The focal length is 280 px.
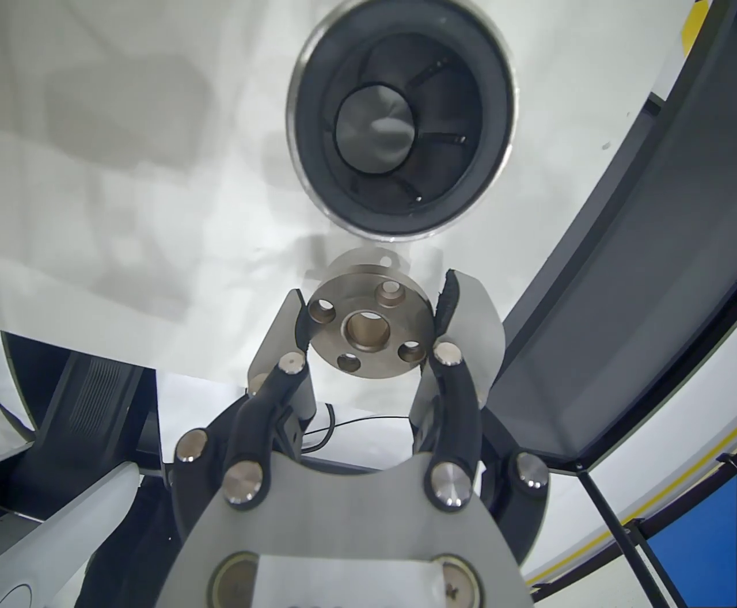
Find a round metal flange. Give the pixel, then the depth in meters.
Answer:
[364,329], 0.116 meters

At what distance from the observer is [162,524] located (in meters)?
0.93

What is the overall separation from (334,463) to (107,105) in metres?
1.34

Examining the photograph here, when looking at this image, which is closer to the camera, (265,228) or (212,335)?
(265,228)

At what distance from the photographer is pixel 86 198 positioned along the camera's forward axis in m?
0.13

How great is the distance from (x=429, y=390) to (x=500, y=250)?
0.10 metres

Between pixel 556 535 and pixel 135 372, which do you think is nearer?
pixel 135 372

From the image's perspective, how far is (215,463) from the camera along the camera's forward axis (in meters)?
0.07

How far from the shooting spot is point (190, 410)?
0.54 metres

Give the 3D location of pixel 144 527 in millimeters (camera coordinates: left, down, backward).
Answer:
(753, 840, -897)

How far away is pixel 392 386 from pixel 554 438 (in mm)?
589

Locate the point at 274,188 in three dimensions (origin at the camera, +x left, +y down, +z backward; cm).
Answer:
(4.0, -5.1, -13.4)

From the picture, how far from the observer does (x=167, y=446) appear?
1.906 ft

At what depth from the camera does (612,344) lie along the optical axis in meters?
0.44

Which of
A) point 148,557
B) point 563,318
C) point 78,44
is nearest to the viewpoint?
point 78,44

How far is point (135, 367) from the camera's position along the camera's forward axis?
58.6 cm

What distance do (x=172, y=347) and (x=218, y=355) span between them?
30 millimetres

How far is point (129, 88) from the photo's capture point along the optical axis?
112 mm
